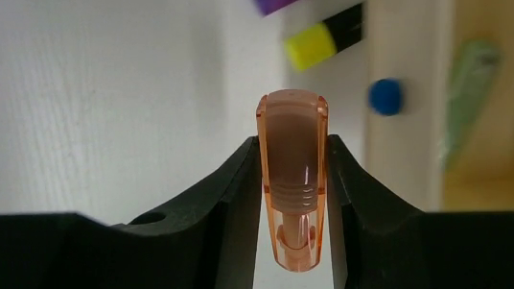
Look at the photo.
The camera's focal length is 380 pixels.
1. I need the blue knob at the translucent orange marker at 292,180. Do I move it left or right in the picture?
left
2. Is the width of the blue knob shorter than 3.3 centimeters? Write 1 for yes and 0 for no.
1
3. Considering only the image's vertical axis, to reach the translucent orange marker at 292,180, which way does the yellow-capped marker at 325,35 need to move?
down
